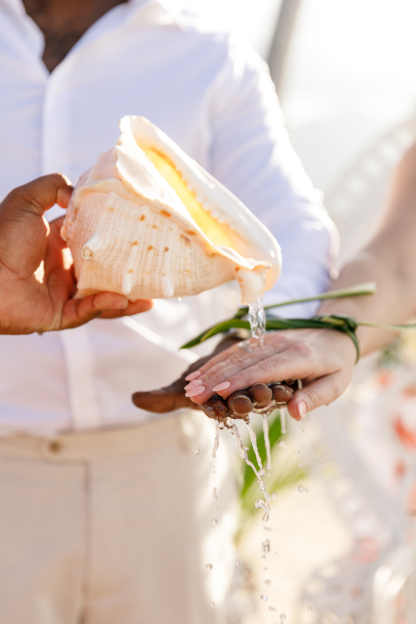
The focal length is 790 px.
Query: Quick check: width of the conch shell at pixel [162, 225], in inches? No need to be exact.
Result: Around 6 in.
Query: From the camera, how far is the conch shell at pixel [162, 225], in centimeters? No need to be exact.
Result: Around 70 cm.
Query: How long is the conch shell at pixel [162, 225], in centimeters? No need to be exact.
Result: Around 20 cm.
